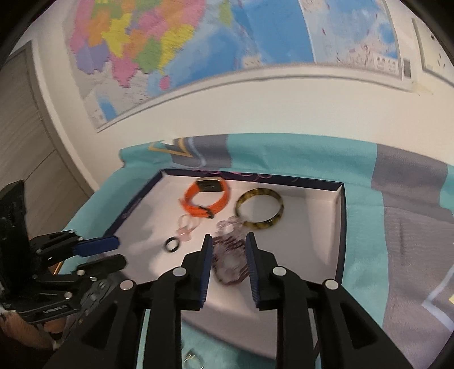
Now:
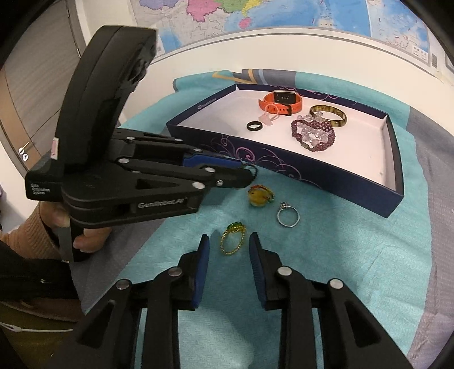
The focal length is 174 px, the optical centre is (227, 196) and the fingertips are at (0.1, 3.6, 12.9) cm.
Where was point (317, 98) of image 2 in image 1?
[247, 179]
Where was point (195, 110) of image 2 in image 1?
[120, 222]
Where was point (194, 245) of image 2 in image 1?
out of view
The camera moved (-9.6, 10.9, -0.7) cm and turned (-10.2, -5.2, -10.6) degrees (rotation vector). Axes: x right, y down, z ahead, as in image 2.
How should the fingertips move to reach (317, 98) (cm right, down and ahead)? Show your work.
Same point in image 1: (247, 179)
Lens distortion: too large to triangulate
Estimated depth ≈ 22.9 cm
Right of the camera ≈ 14.9 cm
Down from the camera ≈ -16.4 cm
From the fingertips = (right, down, depth) - fingertips = (14.9, -16.4, 22.9) - (0.1, 3.6, 12.9) = (14.8, -20.0, 10.0) cm
Between the fingers? no
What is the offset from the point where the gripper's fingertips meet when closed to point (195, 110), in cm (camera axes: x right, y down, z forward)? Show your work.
Same point in image 1: (120, 222)
Lens distortion: too large to triangulate
Estimated depth ≈ 26.3 cm
Right of the camera ≈ -5.5 cm
Down from the camera ≈ -14.3 cm
From the fingertips = (right, down, depth) - fingertips = (-5.5, -14.3, 26.3) - (0.1, 3.6, 12.9) = (-5.6, -17.9, 13.4) cm
Between the fingers? no
